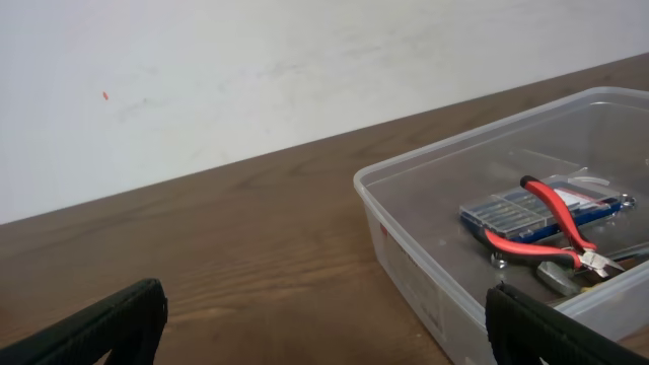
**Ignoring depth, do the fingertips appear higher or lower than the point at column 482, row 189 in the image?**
Lower

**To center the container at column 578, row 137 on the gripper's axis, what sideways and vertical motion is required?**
0.293 meters to the right, 0.047 meters down

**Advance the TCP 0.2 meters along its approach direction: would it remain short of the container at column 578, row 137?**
Yep

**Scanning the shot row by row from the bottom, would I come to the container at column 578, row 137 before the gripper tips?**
Nope

